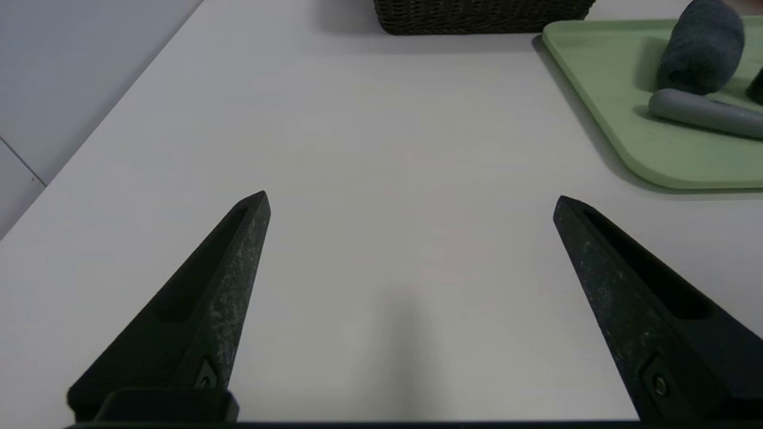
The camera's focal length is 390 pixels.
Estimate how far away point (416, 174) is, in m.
0.28
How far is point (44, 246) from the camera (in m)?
0.24
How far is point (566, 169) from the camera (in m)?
0.28
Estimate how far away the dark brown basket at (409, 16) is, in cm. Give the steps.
True size: about 23.2 cm
Edges: (378, 17), (584, 17)
Size in pixels = 584 - 378 = 206 px
Depth = focal length * true size / size in pixels = 390 * 23.2 / 206 = 43.9 cm
